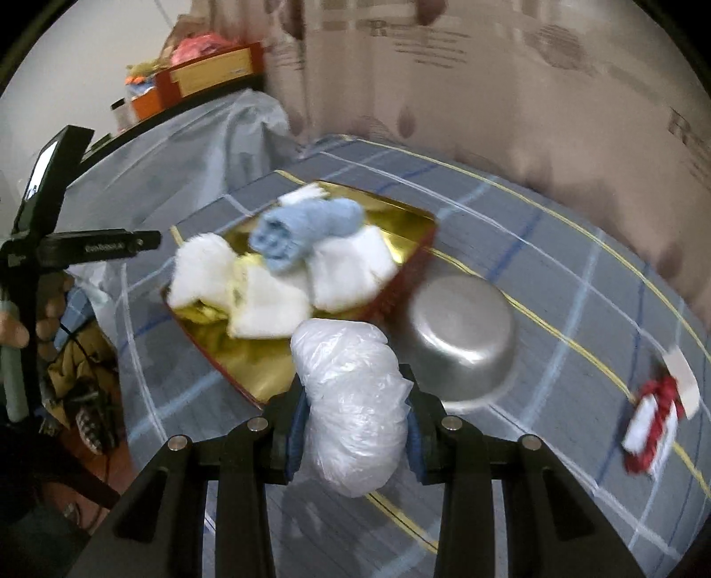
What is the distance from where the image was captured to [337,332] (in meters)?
0.107

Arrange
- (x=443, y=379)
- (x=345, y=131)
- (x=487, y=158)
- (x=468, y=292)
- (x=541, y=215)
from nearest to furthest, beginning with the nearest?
(x=443, y=379) → (x=468, y=292) → (x=541, y=215) → (x=487, y=158) → (x=345, y=131)

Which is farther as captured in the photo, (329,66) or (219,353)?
(329,66)

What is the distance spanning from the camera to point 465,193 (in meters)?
0.371

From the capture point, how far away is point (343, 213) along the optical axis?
0.239 meters

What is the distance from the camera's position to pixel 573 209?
32.3cm

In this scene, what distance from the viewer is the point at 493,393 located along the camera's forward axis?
7.35 inches

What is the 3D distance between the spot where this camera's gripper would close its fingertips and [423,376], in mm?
80

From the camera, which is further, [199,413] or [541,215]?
[541,215]

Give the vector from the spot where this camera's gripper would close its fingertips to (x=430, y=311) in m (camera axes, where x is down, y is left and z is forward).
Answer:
(-0.029, -0.054, 0.066)

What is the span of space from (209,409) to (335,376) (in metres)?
0.158

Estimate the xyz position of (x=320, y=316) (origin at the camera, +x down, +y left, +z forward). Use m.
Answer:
(0.013, 0.029, 0.232)

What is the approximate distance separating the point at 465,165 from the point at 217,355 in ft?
1.607

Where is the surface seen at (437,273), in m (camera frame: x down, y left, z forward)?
(-0.028, -0.085, 0.273)

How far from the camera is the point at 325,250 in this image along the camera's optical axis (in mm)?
219

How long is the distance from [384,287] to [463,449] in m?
0.144

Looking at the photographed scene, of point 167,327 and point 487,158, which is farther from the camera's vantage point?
point 487,158

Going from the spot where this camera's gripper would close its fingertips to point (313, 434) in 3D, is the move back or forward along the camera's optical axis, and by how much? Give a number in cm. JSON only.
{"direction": "back", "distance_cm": 4.2}

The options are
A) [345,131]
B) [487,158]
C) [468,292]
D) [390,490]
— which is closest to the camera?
[390,490]

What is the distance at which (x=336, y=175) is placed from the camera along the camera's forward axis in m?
0.429

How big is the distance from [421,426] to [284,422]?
43 mm

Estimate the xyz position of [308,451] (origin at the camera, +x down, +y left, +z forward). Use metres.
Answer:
(0.054, 0.017, 0.087)

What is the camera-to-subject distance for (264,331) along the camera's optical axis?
0.211 m

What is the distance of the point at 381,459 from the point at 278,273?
0.575ft

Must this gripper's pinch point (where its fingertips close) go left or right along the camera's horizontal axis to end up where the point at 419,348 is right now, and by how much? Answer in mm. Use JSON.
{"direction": "right", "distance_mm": 44}

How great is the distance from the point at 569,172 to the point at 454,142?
0.219m

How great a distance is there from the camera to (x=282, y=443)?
0.070 m
